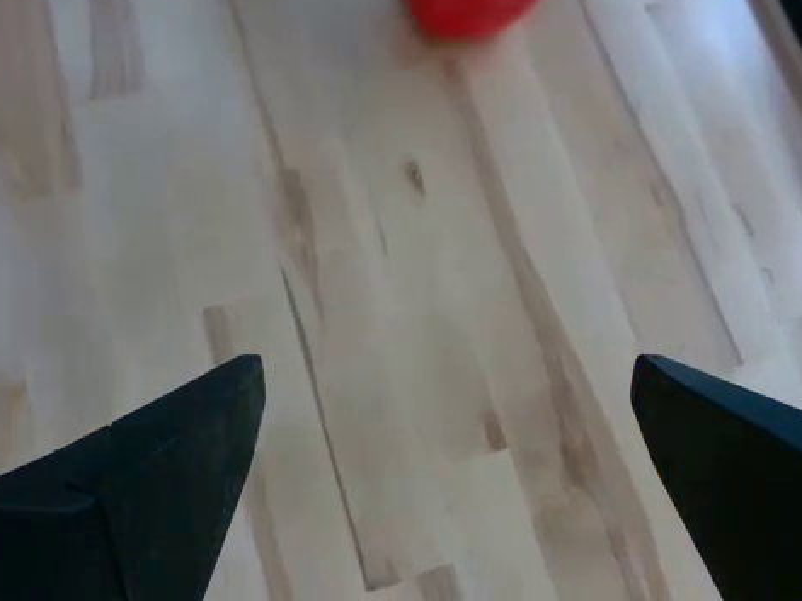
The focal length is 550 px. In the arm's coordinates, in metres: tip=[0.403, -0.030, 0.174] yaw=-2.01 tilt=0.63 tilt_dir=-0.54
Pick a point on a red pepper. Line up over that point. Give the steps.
Red pepper: at (455, 14)
Where the gripper would land: (404, 422)
Gap right in the picture ≈ 0.028 m
Gap up in the picture ≈ 0.228 m
Picture right, in the arm's axes = (cos(yaw), sin(yaw)) = (cos(-2.01), sin(-2.01)) = (-0.425, -0.905)
Picture up, in the arm's axes = (-sin(yaw), cos(yaw)) = (0.905, -0.425)
Move = gap right × picture right + gap up × picture up = 0.028 × (-0.425, -0.905) + 0.228 × (0.905, -0.425) = (0.194, -0.122) m
New position = tip + move = (0.403, -0.030) + (0.194, -0.122) = (0.597, -0.152) m
Length of the move = √(0.194² + (-0.122)²) = 0.229 m
Lined up before the move (within 0.02 m)? 0.229 ≥ 0.02, so no
